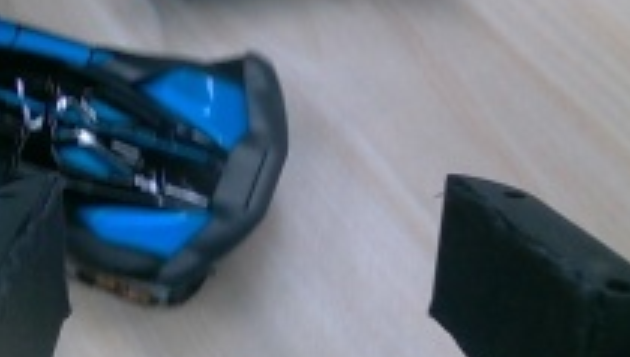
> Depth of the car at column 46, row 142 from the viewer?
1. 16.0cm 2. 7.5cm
1
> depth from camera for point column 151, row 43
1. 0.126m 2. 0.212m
2
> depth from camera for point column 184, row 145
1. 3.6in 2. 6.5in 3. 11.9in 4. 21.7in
2
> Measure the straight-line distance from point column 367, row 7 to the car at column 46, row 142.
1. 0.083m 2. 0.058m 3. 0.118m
3
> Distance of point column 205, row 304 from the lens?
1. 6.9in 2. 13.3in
1
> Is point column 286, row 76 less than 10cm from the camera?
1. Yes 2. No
2
